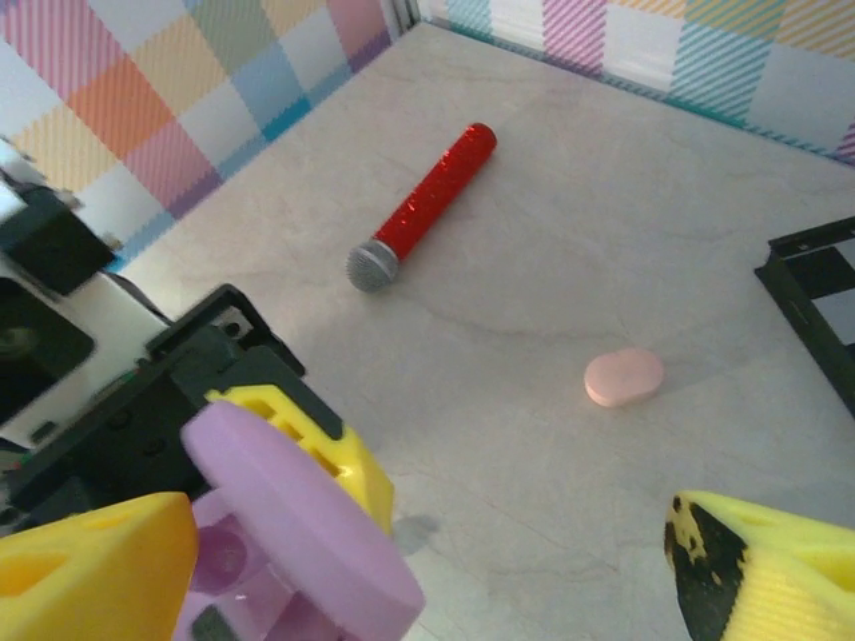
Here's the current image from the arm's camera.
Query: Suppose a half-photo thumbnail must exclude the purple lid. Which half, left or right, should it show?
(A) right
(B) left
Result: (A) right
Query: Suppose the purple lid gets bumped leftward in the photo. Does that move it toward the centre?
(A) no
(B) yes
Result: (A) no
